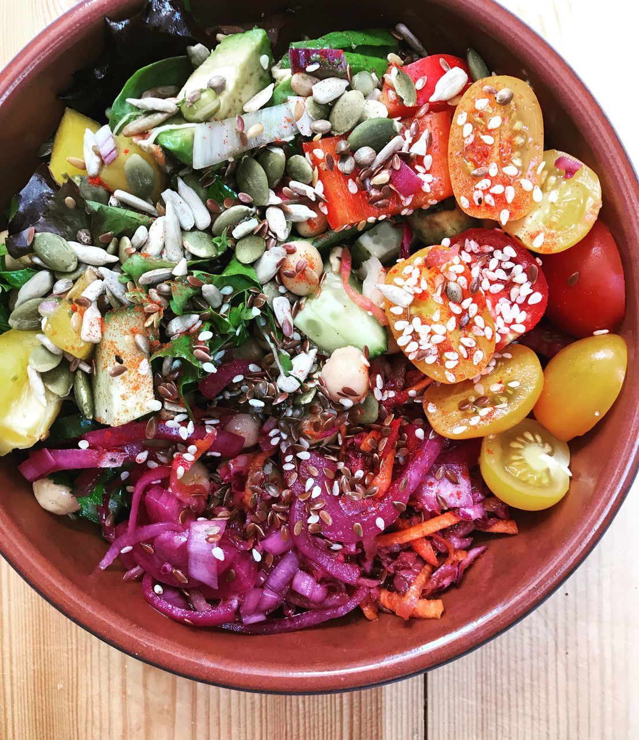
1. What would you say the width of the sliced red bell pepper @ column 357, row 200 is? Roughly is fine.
0.02 m
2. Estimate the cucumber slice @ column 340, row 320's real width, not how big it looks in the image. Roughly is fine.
0.02 m
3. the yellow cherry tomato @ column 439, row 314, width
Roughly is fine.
0.02 m
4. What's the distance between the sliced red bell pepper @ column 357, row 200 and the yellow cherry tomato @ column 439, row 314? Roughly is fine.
0.03 m
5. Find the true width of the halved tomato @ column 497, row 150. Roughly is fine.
0.02 m
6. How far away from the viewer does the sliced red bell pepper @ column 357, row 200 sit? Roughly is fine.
0.21 m
